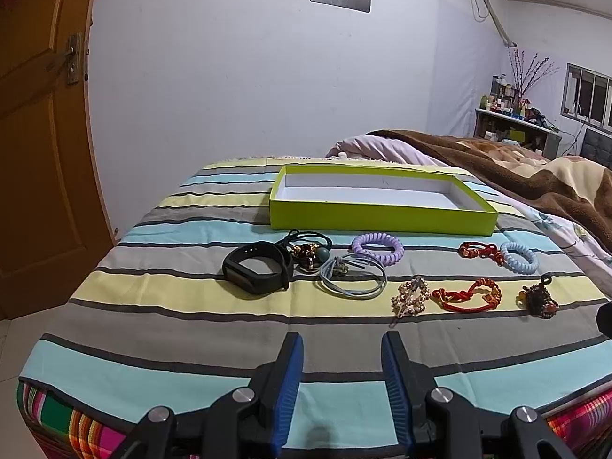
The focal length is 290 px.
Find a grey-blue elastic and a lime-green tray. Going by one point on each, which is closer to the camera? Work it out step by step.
Grey-blue elastic: at (359, 261), depth ≈ 27.2 cm
Lime-green tray: at (409, 212), depth ≈ 31.3 cm
Comparison: 27.2 < 31.3
Closer to the camera: grey-blue elastic
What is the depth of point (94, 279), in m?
0.214
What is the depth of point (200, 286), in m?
0.226
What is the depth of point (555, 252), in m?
0.317
